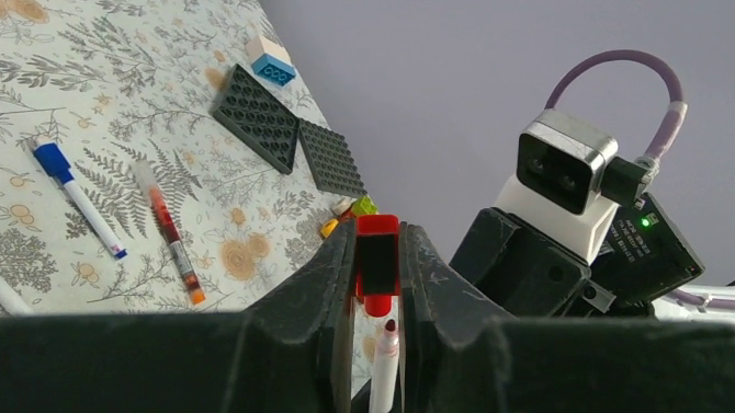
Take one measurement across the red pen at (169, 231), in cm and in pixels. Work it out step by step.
True size ≈ 14.3 cm
Edge pixels: (138, 161), (201, 301)
Size in the image = sqrt((201 - 138)^2 + (301 - 161)^2) = 154 px
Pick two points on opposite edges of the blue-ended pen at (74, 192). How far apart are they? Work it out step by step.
True size ≈ 11.4 cm
Edge pixels: (37, 138), (119, 257)
Size in the image = sqrt((119 - 37)^2 + (257 - 138)^2) = 145 px
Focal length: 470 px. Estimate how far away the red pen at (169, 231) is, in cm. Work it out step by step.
Distance = focal length * true size / size in the image = 470 * 14.3 / 154 = 43.6 cm
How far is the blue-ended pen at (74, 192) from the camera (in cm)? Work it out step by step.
Distance = focal length * true size / size in the image = 470 * 11.4 / 145 = 37.0 cm
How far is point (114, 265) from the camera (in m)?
0.366
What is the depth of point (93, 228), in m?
0.363
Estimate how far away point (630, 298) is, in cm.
28.5
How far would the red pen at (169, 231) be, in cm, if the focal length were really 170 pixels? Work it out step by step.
Distance = focal length * true size / size in the image = 170 * 14.3 / 154 = 15.8 cm
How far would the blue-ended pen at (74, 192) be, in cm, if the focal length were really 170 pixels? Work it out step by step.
Distance = focal length * true size / size in the image = 170 * 11.4 / 145 = 13.4 cm
